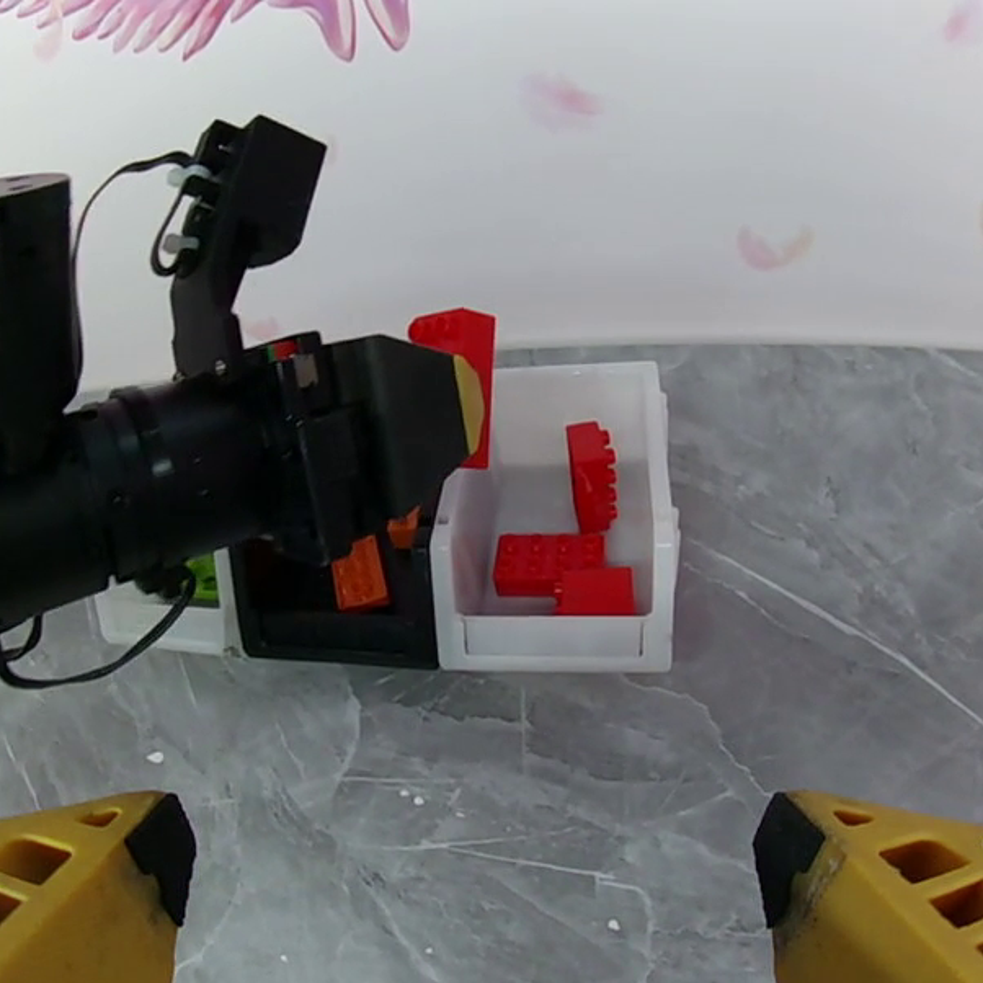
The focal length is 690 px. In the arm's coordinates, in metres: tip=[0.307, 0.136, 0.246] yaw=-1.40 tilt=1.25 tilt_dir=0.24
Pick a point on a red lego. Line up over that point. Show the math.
Red lego: at (529, 564)
Spot straight below the gripper: (578, 961)
Error right in the picture ~ -0.010 m
Error up in the picture ~ 0.220 m
Picture right, in the arm's axes = (cos(yaw), sin(yaw)) = (cos(-1.40), sin(-1.40)) = (0.170, -0.985)
Picture up, in the arm's axes = (-sin(yaw), cos(yaw)) = (0.985, 0.170)
Move = error right * picture right + error up * picture up = -0.010 * (0.170, -0.985) + 0.220 * (0.985, 0.170) = (0.215, 0.047) m
Target = tip + move = (0.307, 0.136) + (0.215, 0.047) = (0.522, 0.183) m
Length of the move = sqrt(0.215**2 + 0.047**2) = 0.220 m
Lined up before the move (within 0.02 m)? 0.220 >= 0.02, so no
